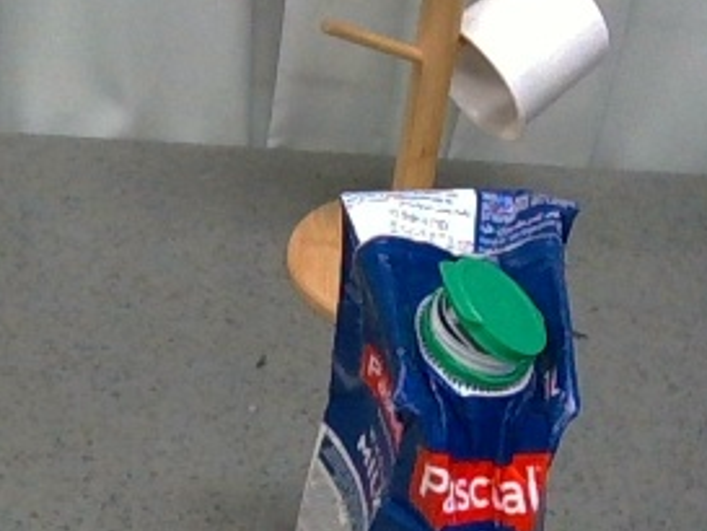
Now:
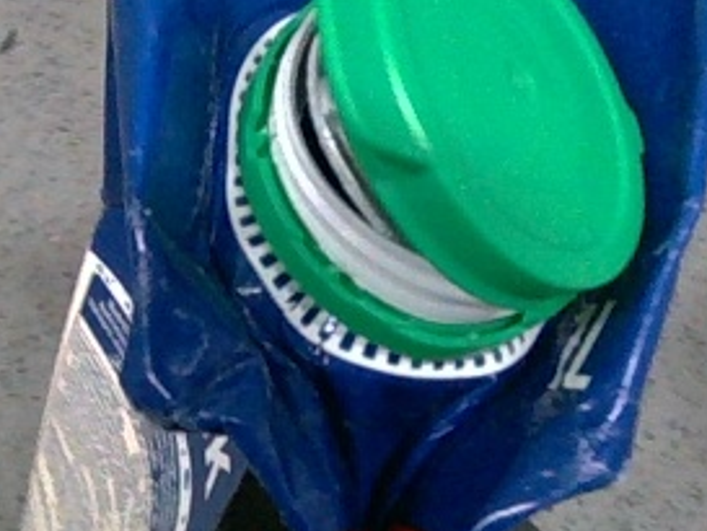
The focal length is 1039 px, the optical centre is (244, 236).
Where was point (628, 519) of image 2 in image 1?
out of view
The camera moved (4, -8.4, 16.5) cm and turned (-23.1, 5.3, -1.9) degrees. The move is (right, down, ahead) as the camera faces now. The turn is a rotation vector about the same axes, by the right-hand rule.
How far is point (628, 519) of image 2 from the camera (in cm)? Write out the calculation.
Same point in image 1: out of view, so can't triangulate
Estimated depth ≈ 28.8 cm
